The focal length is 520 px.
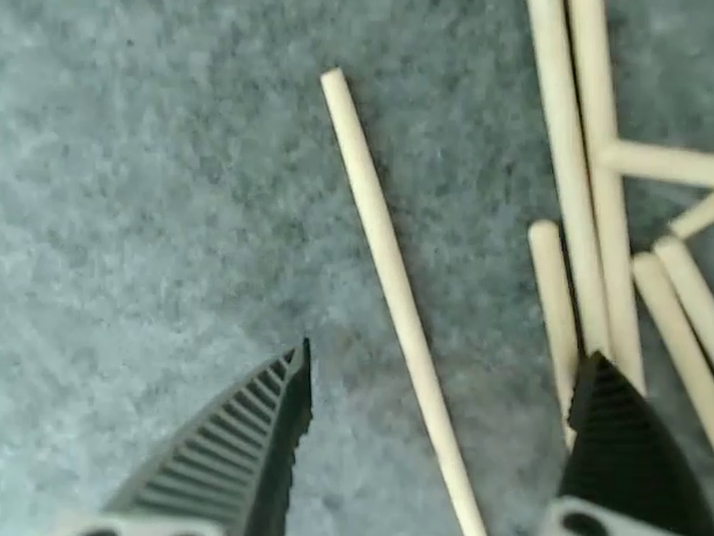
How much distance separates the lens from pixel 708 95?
0.340 feet

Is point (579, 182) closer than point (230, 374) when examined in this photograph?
Yes

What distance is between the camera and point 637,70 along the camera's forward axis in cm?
10.3

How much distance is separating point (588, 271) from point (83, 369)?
0.395 ft

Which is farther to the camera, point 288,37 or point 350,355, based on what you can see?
point 350,355

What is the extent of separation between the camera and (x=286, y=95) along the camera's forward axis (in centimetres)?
10.7

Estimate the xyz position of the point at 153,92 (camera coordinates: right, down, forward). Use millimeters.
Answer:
(-42, -36, 108)

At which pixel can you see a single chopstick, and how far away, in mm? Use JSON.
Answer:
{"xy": [391, 280], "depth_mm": 116}

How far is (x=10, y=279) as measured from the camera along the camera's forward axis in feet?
0.401

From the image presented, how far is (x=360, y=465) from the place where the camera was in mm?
134

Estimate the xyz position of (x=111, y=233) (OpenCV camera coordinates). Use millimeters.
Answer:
(-55, -8, 117)

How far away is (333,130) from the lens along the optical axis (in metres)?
0.109

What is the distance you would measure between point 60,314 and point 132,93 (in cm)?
5.5

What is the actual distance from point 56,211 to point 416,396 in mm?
93

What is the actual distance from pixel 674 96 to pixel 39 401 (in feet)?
0.527

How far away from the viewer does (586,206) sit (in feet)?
0.354

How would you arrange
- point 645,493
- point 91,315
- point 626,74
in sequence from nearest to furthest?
point 645,493 → point 626,74 → point 91,315

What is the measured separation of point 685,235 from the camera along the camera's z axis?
11.0 centimetres
